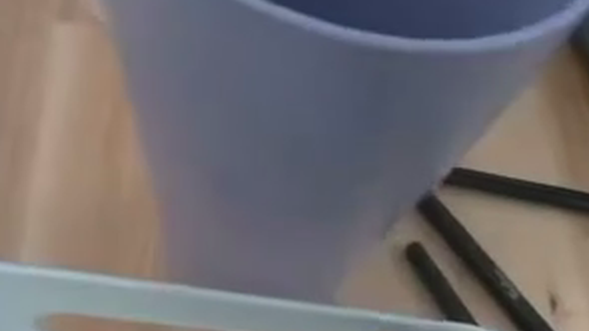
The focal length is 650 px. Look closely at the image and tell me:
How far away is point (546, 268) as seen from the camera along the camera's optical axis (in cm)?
21.1

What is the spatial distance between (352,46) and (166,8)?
0.079 feet

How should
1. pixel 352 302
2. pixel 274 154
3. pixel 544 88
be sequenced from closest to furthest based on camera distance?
pixel 274 154
pixel 352 302
pixel 544 88

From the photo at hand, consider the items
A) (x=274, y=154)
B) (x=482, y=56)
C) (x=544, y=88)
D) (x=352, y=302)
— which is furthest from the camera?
(x=544, y=88)

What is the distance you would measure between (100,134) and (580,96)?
18.1 centimetres

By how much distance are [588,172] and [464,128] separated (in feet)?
0.54

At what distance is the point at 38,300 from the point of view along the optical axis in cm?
13.8

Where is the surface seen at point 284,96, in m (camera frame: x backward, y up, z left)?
(-0.085, 0.009, 0.001)

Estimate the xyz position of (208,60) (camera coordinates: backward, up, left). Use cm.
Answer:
(-8.5, 1.3, 1.1)

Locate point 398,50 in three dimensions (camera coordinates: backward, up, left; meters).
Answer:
(-0.074, 0.013, -0.012)

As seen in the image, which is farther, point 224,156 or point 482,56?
point 224,156

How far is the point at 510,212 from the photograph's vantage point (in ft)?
0.72

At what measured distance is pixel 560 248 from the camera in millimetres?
216

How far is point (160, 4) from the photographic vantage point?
83 mm

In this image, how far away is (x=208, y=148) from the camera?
0.11 m

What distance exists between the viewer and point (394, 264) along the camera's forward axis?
204mm

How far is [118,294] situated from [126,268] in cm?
5.2

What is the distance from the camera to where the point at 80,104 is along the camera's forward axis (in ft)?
0.71

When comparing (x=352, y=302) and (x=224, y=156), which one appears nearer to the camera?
(x=224, y=156)

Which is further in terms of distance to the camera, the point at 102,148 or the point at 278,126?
the point at 102,148

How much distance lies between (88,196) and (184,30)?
0.421 ft

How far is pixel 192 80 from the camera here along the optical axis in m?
0.09

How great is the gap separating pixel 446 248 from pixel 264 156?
0.412 feet
